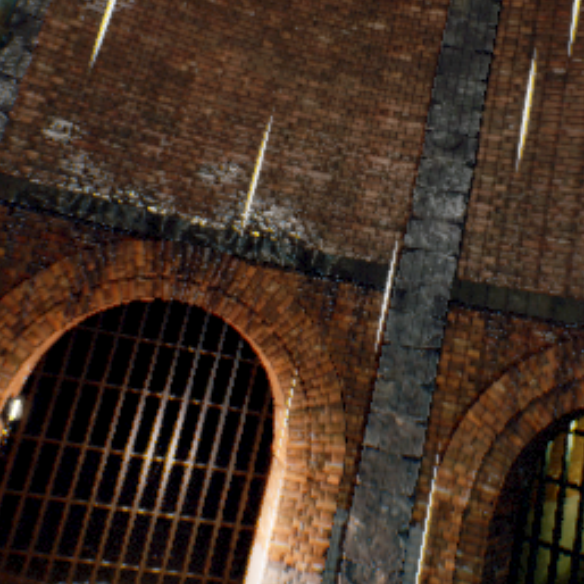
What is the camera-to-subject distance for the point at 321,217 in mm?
9212

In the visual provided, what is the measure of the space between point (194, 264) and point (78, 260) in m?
1.28

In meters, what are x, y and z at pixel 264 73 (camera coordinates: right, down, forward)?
(-0.35, -2.86, 9.22)

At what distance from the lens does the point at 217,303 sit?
30.0 feet

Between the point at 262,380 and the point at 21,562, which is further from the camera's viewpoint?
the point at 262,380

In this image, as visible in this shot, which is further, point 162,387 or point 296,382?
point 162,387

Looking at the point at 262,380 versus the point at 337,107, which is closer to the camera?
the point at 337,107

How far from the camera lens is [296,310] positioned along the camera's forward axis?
29.6ft

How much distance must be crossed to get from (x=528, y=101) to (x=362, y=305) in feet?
11.0

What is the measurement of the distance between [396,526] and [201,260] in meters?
3.70

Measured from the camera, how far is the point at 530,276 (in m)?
8.59

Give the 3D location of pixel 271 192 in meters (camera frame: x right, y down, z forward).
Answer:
(-0.24, -1.30, 9.21)

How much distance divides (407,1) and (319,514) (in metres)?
6.48

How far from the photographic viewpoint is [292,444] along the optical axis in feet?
29.9

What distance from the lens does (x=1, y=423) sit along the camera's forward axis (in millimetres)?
9231

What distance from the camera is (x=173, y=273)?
8.95 meters

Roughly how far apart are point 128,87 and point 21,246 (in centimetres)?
219

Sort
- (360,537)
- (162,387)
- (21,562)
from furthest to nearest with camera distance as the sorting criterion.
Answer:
(162,387) > (21,562) > (360,537)

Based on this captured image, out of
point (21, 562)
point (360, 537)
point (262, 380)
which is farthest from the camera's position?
point (262, 380)

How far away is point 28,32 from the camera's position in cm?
817

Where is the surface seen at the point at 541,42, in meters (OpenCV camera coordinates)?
(3.28, -3.26, 8.81)

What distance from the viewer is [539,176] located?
28.4 ft

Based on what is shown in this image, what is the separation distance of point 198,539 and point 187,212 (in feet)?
25.7
